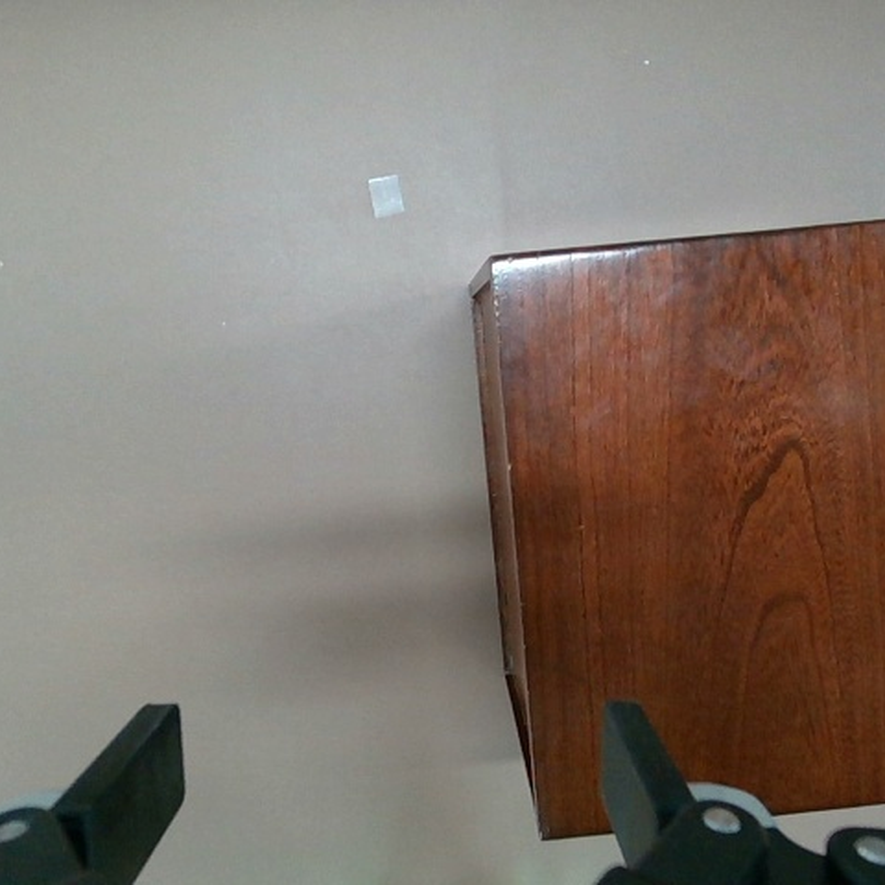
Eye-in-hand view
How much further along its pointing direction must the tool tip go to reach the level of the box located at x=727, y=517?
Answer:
9.3 inches.
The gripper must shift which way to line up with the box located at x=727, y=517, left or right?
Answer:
Right.
